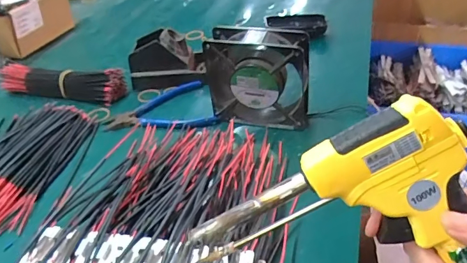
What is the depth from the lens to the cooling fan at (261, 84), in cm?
49.8
